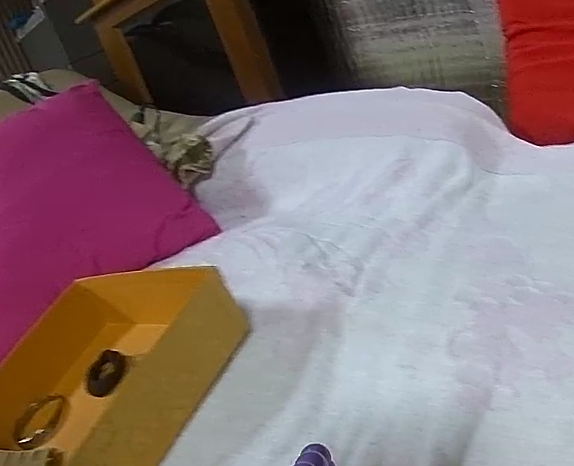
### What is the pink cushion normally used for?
Resting or leaning on

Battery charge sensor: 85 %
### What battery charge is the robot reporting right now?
The battery charge is 85 %.

### does the tray at (152, 408) sit further than 0.64 meters away from the lens
Reply YES or NO.
NO

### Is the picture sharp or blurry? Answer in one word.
Blurry

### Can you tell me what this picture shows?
It shows a pale, rumpled cloth spread over a surface like a bed or sofa, with a yellow open box holding a few small items and some bright cushions around it.

